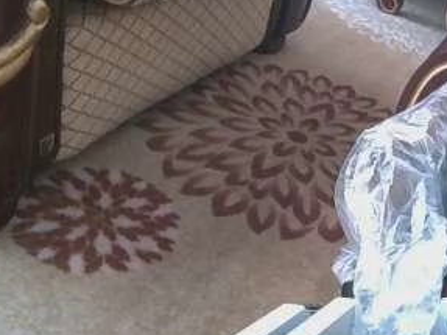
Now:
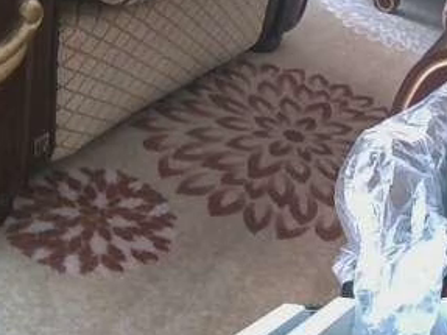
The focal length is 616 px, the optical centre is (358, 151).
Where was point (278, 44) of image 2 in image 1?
[281, 45]
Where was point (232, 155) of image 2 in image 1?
[236, 155]
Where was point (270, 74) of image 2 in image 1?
[273, 74]
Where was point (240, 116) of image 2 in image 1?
[244, 116]
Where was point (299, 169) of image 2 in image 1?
[303, 169]
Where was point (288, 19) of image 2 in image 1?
[292, 20]
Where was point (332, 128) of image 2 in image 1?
[335, 129]
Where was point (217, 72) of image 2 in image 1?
[221, 73]
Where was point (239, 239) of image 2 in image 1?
[242, 239]
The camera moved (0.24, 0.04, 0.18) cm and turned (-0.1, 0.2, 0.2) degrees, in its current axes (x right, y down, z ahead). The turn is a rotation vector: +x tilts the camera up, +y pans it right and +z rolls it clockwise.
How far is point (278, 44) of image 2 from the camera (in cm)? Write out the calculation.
In image 1: (281, 45)
Lens distortion: small
Without the rotation = (281, 45) rotated by (0.1, -0.2, -0.2) degrees = (278, 44)
Disparity in x = 278 - 278 = 0 px, too small to triangulate
Estimated depth ≈ 141.0 cm
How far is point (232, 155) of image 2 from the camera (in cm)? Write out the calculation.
In image 1: (236, 155)
Lens distortion: small
Without the rotation = (236, 155) rotated by (0.1, -0.2, -0.2) degrees = (234, 154)
Disparity in x = 234 - 232 = 2 px, too small to triangulate
Estimated depth ≈ 105.6 cm
